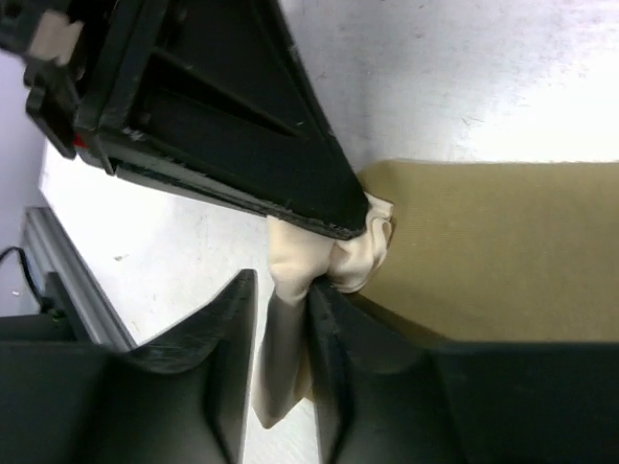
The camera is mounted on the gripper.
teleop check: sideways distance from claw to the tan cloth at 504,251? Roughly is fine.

From here, 6 centimetres right.

